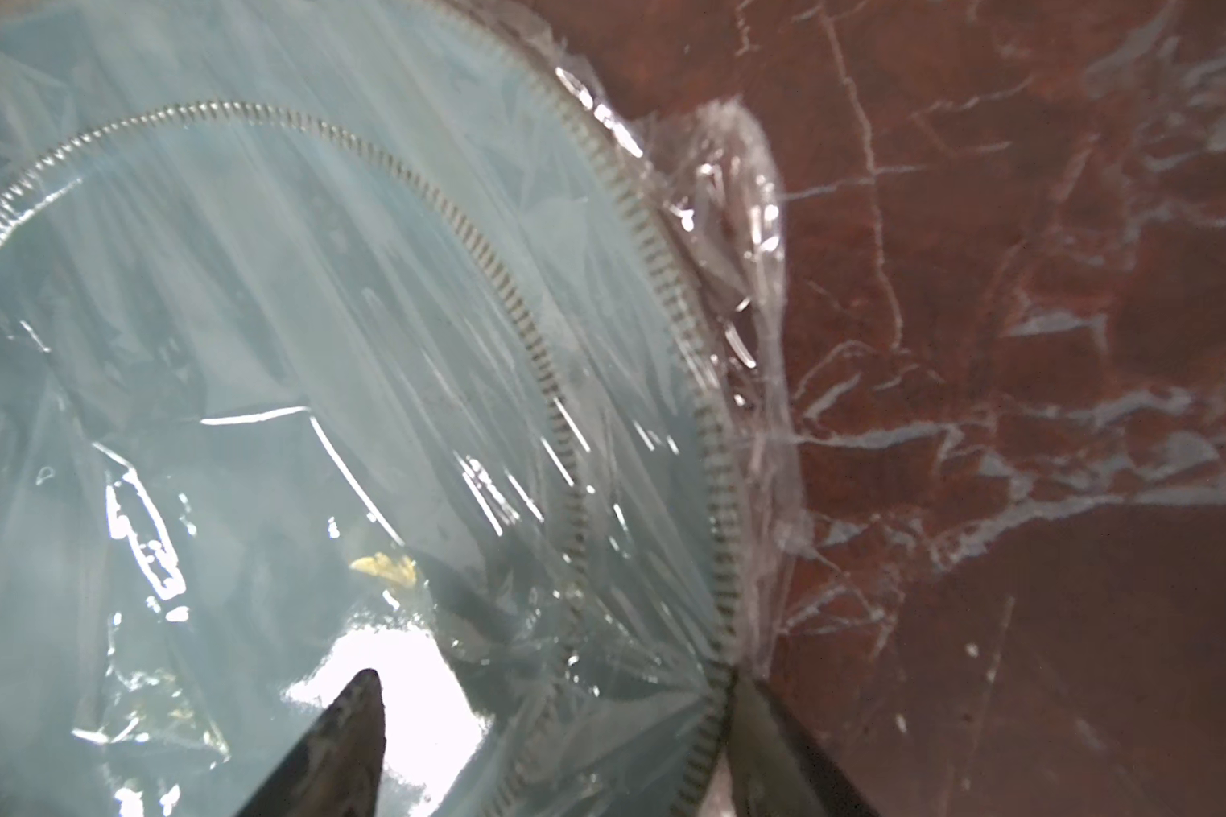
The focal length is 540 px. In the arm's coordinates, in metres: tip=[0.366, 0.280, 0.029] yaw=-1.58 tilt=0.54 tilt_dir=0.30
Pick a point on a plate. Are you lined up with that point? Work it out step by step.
Plate: pixel (263, 272)
Spot straight below the gripper: (565, 652)
Error right in the picture ≈ -0.065 m
Error up in the picture ≈ 0.073 m
Picture right, in the arm's axes = (cos(yaw), sin(yaw)) = (cos(-1.58), sin(-1.58)) = (-0.009, -1.000)
Picture up, in the arm's axes = (-sin(yaw), cos(yaw)) = (1.000, -0.009)
Move = error right × picture right + error up × picture up = -0.065 × (-0.009, -1.000) + 0.073 × (1.000, -0.009) = (0.074, 0.064) m
Goal = tip + move = (0.366, 0.280) + (0.074, 0.064) = (0.440, 0.344) m
Length of the move = √(0.074² + 0.064²) = 0.098 m
Lined up (within 0.02 m)? 0.098 ≥ 0.02, so no
